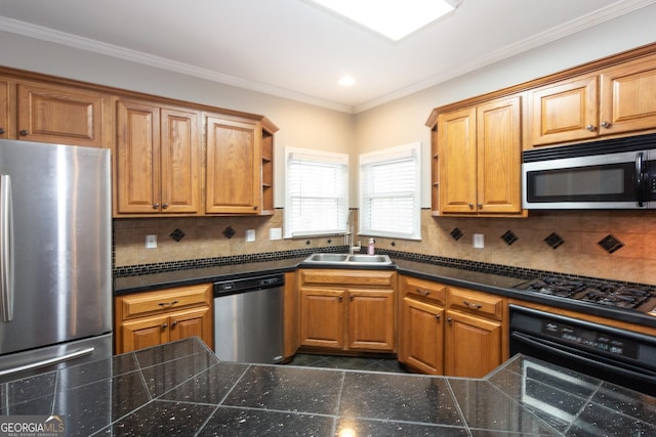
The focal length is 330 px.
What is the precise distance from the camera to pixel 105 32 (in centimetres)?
242

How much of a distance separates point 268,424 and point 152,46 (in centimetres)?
290

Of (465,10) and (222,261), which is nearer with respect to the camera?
(465,10)

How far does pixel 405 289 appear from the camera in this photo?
290 cm

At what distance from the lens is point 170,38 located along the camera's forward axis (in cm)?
251

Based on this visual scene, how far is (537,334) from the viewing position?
6.52 ft

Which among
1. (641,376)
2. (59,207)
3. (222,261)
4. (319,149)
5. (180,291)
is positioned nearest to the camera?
(641,376)

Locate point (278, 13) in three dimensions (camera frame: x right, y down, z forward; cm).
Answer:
(-33, -135, 219)

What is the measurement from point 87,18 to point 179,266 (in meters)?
1.95

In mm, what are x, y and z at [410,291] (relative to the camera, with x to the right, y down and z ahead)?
(703, 620, 2848)

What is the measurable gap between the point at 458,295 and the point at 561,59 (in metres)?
1.87

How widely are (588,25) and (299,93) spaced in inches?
98.6

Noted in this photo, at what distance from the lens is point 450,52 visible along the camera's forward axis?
2746 mm

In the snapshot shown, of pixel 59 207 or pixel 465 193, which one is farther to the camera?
pixel 465 193

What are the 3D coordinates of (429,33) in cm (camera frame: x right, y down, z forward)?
(74, -135, 244)

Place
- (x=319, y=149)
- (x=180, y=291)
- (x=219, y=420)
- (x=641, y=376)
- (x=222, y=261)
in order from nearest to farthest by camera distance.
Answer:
(x=219, y=420) → (x=641, y=376) → (x=180, y=291) → (x=222, y=261) → (x=319, y=149)

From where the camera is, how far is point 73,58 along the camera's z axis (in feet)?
8.26

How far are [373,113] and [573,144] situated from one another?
221cm

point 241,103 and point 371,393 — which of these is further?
point 241,103

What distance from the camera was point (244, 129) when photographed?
3029 millimetres

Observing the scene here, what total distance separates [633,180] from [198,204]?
2.94 meters

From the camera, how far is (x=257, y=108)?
344cm

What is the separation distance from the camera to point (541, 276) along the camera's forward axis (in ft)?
8.41
